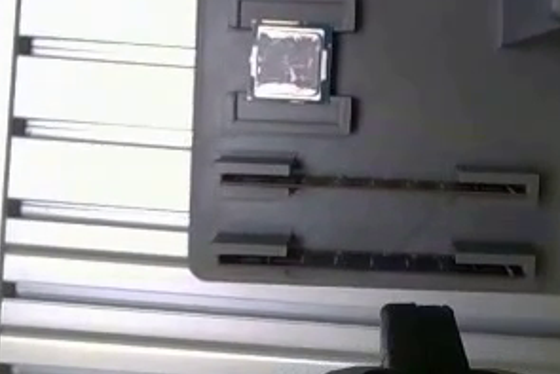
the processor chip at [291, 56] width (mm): 35
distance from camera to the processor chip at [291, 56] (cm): 33.9
